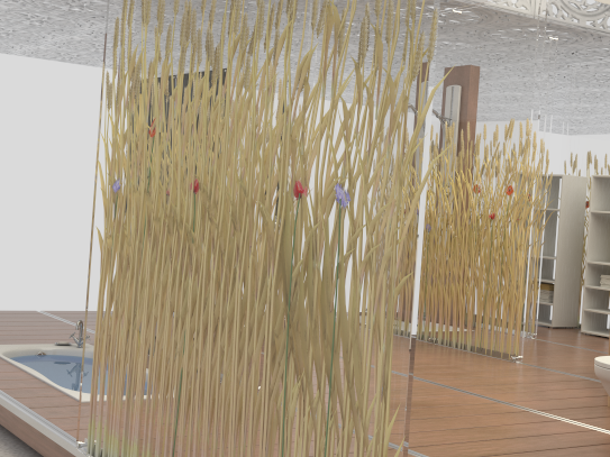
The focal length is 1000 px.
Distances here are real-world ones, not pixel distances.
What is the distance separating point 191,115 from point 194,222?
0.34 meters

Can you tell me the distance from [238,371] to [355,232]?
65 cm

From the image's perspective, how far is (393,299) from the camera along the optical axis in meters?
2.24

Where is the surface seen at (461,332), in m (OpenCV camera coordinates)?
(1.17, 0.78, 7.47)

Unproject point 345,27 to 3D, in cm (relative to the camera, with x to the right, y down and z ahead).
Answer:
(10, -49, 243)

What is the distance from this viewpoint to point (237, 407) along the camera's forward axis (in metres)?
2.76

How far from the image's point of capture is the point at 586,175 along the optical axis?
9.73 metres

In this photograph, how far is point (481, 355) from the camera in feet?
23.9

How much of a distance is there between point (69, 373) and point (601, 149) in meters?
6.00

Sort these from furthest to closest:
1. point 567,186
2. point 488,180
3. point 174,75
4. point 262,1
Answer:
point 567,186 > point 488,180 > point 174,75 > point 262,1

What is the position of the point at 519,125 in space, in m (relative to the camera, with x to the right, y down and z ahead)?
(1.52, -0.73, 7.07)

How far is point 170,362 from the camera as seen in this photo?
10.3ft

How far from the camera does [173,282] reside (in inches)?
123

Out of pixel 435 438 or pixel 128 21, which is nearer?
pixel 128 21

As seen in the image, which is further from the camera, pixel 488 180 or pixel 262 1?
pixel 488 180

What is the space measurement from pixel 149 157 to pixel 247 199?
0.68m

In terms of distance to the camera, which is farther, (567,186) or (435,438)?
(567,186)

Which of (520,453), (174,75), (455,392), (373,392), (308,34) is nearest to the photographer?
(373,392)

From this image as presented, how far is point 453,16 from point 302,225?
218 inches

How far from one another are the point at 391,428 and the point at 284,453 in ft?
1.28

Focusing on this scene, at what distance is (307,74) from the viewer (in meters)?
2.56

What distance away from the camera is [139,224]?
3.37 m

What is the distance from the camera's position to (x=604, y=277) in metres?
9.14
